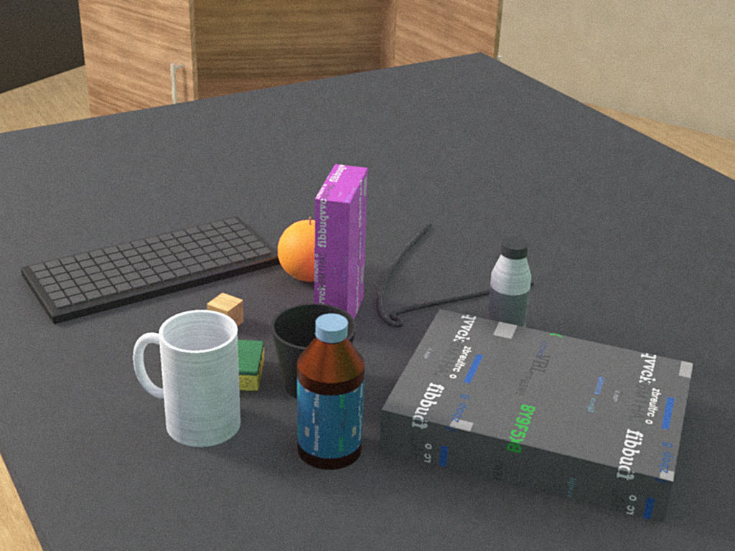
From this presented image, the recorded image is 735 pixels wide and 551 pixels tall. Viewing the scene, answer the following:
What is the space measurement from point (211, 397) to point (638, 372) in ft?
1.454

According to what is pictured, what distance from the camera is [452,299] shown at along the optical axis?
1.326 m

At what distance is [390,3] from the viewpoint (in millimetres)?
2729

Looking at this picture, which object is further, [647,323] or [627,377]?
[647,323]

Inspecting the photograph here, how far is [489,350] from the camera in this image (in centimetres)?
114.8

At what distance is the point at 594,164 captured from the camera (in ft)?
5.601

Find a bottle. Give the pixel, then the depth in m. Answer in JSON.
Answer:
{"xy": [510, 283], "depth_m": 1.189}

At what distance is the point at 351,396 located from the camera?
1.014 m

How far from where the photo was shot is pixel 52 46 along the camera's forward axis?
171.95 inches

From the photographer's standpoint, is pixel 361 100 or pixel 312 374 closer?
pixel 312 374

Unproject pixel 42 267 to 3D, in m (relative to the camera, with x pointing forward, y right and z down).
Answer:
(1.339, -0.407, -0.010)

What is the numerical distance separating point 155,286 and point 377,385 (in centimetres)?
32.3

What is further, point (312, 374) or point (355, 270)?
point (355, 270)

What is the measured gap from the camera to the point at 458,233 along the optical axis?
1.489 m

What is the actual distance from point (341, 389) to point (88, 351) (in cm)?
36.0

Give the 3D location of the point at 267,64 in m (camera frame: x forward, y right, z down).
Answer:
(2.856, -0.267, -0.563)

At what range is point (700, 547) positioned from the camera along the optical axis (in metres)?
0.976

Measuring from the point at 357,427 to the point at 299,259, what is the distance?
13.05 inches
